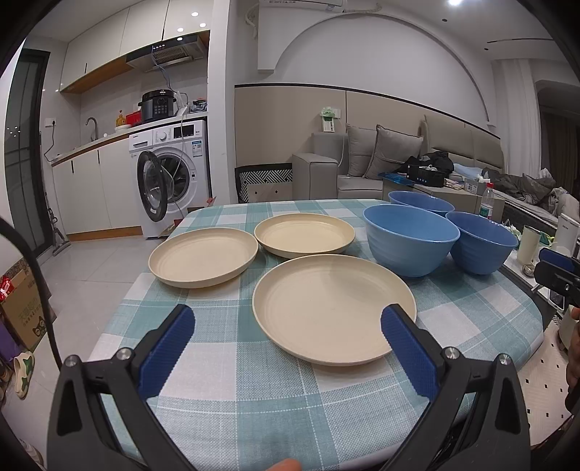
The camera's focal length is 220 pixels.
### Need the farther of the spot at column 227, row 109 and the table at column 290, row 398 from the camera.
spot at column 227, row 109

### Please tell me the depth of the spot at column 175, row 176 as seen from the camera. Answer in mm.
1372

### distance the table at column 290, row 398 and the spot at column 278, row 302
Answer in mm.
129

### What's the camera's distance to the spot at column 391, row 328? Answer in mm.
96

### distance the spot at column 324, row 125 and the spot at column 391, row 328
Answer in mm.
2044

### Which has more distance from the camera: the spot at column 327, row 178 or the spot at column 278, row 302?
spot at column 327, row 178

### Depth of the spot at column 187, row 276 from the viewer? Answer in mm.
327

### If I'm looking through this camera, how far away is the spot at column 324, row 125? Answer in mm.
1802

